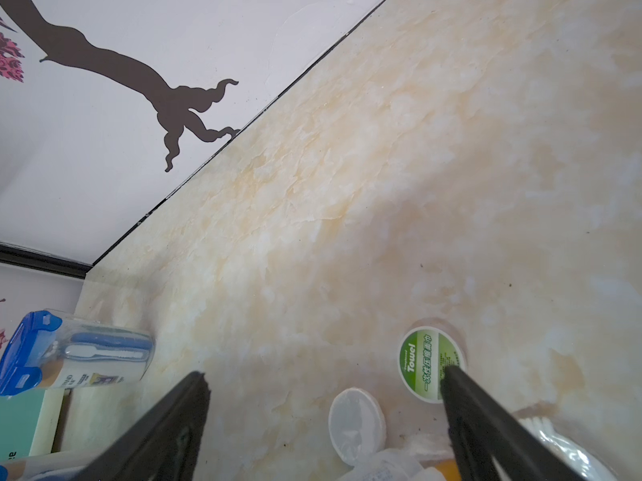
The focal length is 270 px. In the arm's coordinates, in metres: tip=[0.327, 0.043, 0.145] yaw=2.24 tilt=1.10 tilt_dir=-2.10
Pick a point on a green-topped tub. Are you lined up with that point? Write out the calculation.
Green-topped tub: pixel (432, 364)
Going straight down, the gripper lands at: (436, 391)
Error right in the picture ≈ 0.001 m
Error up in the picture ≈ 0.016 m
Picture right, in the arm's axes = (cos(yaw), sin(yaw)) = (cos(2.24), sin(2.24)) = (-0.620, 0.784)
Picture up, in the arm's axes = (-sin(yaw), cos(yaw)) = (-0.784, -0.620)
Move = error right × picture right + error up × picture up = 0.001 × (-0.620, 0.784) + 0.016 × (-0.784, -0.620) = (-0.013, -0.009) m
Goal = tip + move = (0.327, 0.043) + (-0.013, -0.009) = (0.314, 0.034) m
Length of the move = √((-0.013)² + (-0.009)²) = 0.016 m
Lined up (within 0.02 m)? 0.016 < 0.02, so yes
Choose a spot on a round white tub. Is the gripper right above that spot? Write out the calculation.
Round white tub: pixel (356, 425)
Going straight down, the gripper lands at: (436, 391)
Error right in the picture ≈ -0.062 m
Error up in the picture ≈ -0.022 m
Picture right, in the arm's axes = (cos(yaw), sin(yaw)) = (cos(2.24), sin(2.24)) = (-0.620, 0.784)
Picture up, in the arm's axes = (-sin(yaw), cos(yaw)) = (-0.784, -0.620)
Move = error right × picture right + error up × picture up = -0.062 × (-0.620, 0.784) + (-0.022) × (-0.784, -0.620) = (0.056, -0.035) m
Goal = tip + move = (0.327, 0.043) + (0.056, -0.035) = (0.383, 0.008) m
Length of the move = √(0.056² + (-0.035)²) = 0.066 m
Lined up (within 0.02 m)? 0.066 ≥ 0.02, so no
